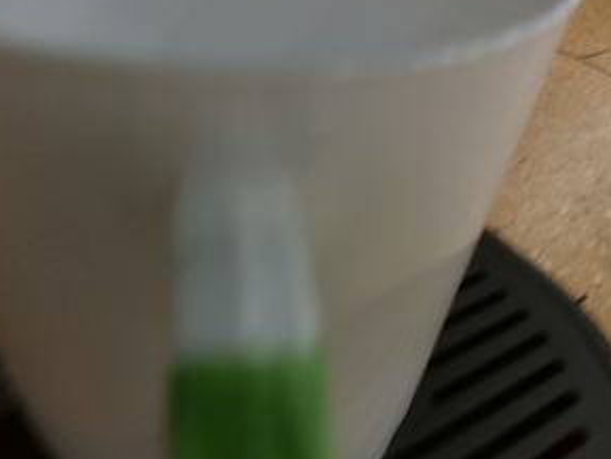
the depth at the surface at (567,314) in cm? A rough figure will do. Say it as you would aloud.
Fourteen centimetres.
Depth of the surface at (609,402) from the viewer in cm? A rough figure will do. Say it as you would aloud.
Twelve centimetres.
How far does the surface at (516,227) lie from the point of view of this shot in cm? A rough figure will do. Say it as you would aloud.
Twenty-one centimetres.
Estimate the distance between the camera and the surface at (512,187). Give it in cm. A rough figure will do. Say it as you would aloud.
Twenty-two centimetres.
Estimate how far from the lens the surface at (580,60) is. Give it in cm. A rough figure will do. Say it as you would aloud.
Thirty centimetres.
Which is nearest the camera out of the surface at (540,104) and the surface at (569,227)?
The surface at (569,227).
